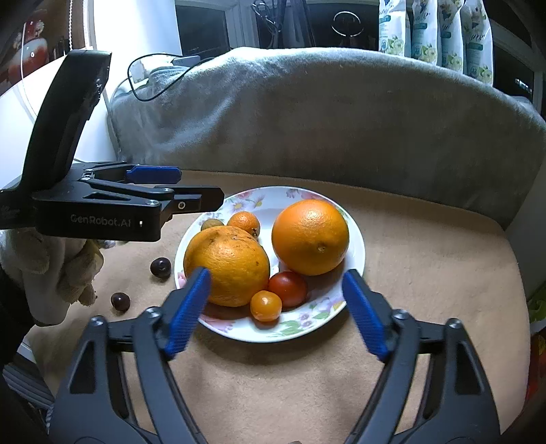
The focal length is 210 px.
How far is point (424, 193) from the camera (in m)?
0.22
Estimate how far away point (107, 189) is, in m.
0.09
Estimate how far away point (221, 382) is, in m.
0.12
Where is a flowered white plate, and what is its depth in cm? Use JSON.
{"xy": [357, 249], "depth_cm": 17.4}
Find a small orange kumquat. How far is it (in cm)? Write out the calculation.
Pixel: (266, 306)
Edge pixels: (249, 307), (282, 307)
Size in the image = 282 - 249 = 33 px
True size: about 2.3 cm
Depth = focal length * true size / size in the image = 210 * 2.3 / 33 = 14.6 cm
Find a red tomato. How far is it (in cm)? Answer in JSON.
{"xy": [288, 289], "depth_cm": 15.6}
